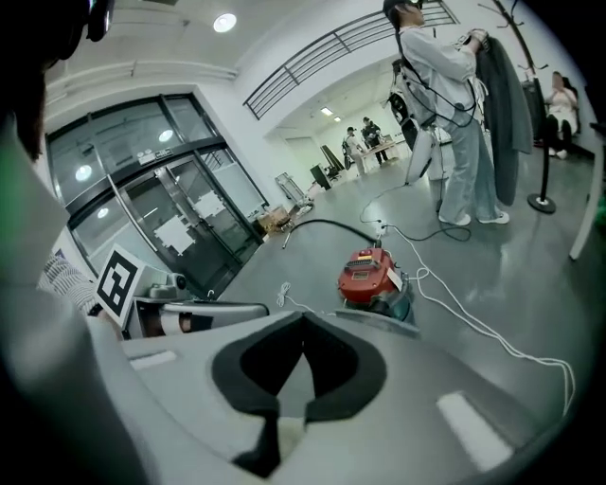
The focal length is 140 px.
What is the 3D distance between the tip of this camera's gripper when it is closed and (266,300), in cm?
148.0

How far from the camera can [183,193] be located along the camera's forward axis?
2013 millimetres

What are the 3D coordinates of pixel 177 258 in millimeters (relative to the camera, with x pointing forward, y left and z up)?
(1796, 1949, -272)

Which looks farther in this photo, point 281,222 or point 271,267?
point 281,222

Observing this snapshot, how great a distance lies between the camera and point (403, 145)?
2.97 m

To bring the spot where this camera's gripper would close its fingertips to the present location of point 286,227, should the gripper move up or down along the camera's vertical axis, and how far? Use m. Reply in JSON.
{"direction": "up", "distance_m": 0.323}

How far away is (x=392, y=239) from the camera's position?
114.8cm

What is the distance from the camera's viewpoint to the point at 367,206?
6.190ft

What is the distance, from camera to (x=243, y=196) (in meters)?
3.06

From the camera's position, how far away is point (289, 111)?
9.475ft

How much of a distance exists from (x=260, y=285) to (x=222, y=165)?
2.86 meters

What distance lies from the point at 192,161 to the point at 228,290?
2.57m

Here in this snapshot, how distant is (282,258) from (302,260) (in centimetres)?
43.0

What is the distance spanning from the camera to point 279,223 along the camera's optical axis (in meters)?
2.97

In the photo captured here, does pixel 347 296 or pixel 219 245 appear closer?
pixel 347 296

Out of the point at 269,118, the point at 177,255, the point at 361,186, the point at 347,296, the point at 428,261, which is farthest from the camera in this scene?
the point at 269,118

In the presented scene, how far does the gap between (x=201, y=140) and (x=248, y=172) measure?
1.32 metres

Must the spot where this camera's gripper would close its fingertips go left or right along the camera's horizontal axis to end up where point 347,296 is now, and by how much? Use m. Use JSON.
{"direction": "right", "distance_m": 0.178}

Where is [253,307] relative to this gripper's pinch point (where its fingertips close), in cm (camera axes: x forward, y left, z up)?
(2.4, 4.2, -1.3)

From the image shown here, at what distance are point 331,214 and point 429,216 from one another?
4.794ft

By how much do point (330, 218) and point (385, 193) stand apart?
925mm

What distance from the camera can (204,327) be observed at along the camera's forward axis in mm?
100

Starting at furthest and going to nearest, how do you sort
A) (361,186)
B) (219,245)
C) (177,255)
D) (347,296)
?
(361,186) → (219,245) → (177,255) → (347,296)

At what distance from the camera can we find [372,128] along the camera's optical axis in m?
3.20

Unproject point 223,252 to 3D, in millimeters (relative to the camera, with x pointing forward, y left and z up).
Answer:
(2437, 1456, -218)

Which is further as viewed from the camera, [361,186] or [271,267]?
[361,186]

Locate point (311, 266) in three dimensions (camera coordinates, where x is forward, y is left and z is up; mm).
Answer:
(1495, -95, -276)
